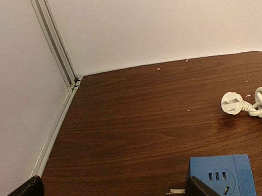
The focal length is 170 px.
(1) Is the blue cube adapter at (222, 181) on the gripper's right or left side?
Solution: Right
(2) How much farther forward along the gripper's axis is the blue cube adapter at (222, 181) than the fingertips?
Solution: About 0.4 inches
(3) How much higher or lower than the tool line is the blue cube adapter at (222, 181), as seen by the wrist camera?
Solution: Down 0.8 inches
